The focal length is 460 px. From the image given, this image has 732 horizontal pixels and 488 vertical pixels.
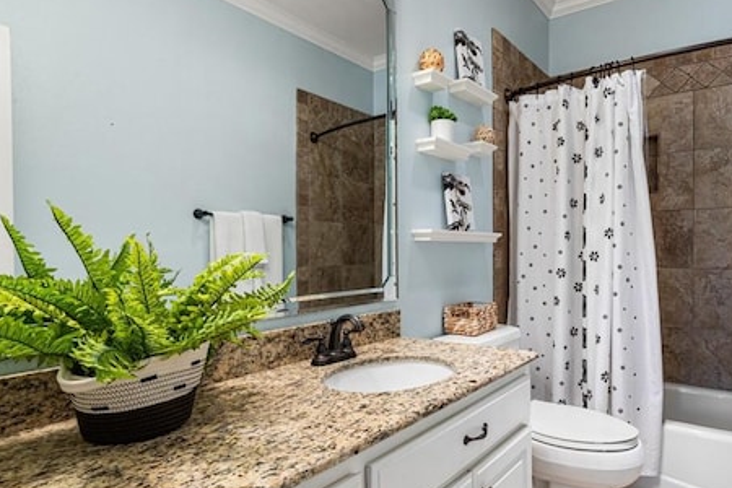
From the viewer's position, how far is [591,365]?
204 centimetres

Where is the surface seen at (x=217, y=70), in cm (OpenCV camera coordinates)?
(-37, -44, 124)

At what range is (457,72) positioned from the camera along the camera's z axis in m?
2.01

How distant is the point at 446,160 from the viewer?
1992 millimetres

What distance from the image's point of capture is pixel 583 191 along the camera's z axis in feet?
7.04

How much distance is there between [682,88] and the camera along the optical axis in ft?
8.23

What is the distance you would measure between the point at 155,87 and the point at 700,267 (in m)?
2.75

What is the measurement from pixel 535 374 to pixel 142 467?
2.02 meters

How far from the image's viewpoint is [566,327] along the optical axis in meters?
2.16

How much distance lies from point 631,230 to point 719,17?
4.82 feet

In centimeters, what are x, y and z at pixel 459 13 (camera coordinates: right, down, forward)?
(44, -104, 209)

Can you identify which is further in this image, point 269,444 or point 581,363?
point 581,363

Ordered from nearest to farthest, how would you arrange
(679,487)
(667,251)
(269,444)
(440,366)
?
(269,444) < (440,366) < (679,487) < (667,251)

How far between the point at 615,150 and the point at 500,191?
585 mm

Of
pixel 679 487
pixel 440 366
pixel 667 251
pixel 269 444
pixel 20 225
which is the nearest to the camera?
pixel 269 444

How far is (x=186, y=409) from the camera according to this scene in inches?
34.6

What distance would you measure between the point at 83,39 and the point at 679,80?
287cm

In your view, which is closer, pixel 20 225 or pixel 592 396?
pixel 20 225

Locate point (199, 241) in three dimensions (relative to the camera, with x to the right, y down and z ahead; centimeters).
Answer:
(-40, 0, 118)

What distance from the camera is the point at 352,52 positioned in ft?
5.30

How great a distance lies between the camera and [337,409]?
0.94m

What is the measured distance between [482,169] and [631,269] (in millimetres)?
834
